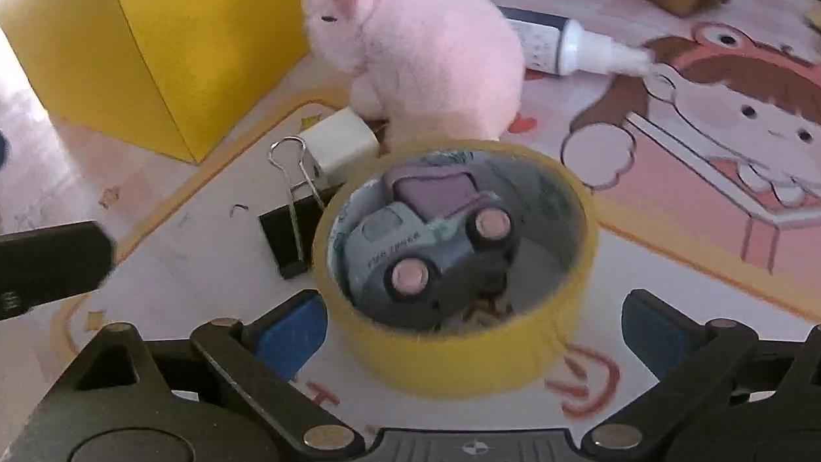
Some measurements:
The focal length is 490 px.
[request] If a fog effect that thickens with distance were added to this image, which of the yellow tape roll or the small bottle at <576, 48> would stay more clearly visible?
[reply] the yellow tape roll
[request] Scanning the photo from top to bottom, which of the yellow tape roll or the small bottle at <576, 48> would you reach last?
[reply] the yellow tape roll
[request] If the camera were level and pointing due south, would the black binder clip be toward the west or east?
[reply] east
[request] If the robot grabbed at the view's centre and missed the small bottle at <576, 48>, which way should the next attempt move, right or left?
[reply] right
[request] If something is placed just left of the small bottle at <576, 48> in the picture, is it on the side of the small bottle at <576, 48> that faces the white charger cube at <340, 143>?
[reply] yes
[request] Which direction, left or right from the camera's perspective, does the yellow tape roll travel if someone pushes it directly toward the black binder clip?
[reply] left
